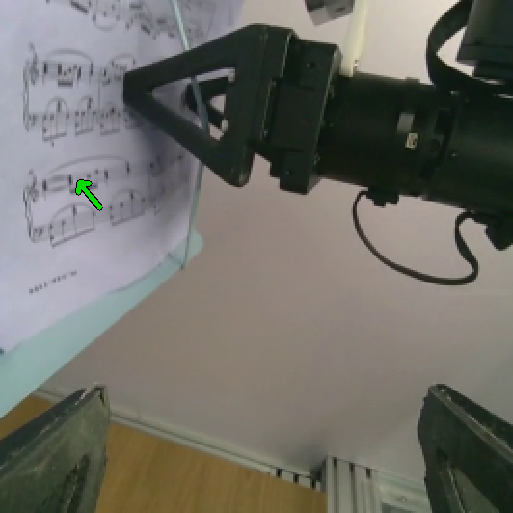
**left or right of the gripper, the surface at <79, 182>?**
left

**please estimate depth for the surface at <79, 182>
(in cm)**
19.1

